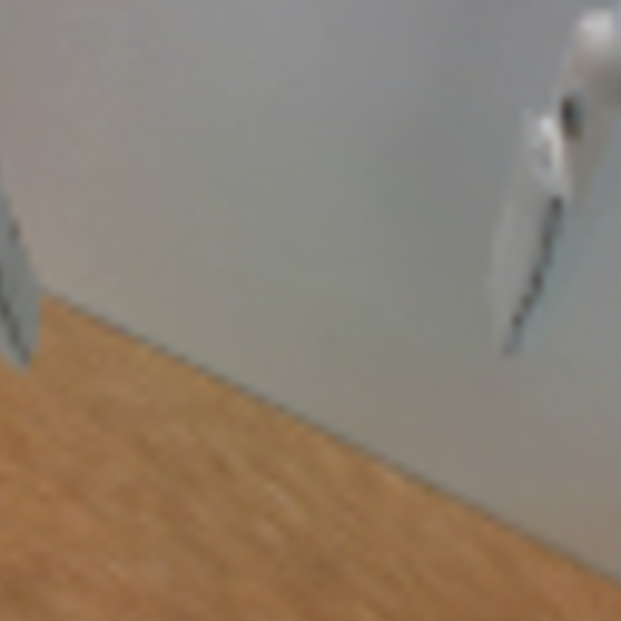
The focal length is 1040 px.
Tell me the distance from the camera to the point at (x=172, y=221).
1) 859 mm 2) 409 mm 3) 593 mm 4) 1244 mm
2) 409 mm
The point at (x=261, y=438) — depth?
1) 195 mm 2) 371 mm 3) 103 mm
2) 371 mm
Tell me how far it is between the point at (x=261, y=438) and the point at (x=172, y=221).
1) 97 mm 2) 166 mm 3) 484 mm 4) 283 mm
1) 97 mm
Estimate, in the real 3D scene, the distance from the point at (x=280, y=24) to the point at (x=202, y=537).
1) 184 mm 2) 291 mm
1) 184 mm
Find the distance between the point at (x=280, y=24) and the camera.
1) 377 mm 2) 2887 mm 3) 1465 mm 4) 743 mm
1) 377 mm
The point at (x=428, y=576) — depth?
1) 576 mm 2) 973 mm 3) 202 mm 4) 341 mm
4) 341 mm
